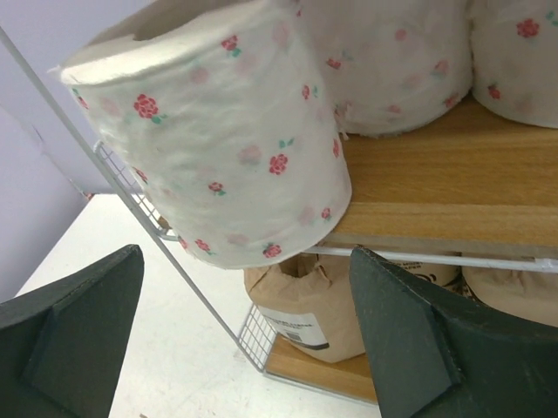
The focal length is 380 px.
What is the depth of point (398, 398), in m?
0.10
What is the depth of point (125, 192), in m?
0.24
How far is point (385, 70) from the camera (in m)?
0.21
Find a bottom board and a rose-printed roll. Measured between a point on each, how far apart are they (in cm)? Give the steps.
Bottom board: pixel (342, 378), depth ≈ 37.5 cm
Rose-printed roll: pixel (203, 100), depth ≈ 13.3 cm
Offset in the image plane ≈ 23.3 cm
Depth offset = 37.5 - 13.3 = 24.2 cm
Total distance = sqrt(offset in the image plane^2 + depth offset^2) = sqrt(23.3^2 + 24.2^2) = 33.6 cm
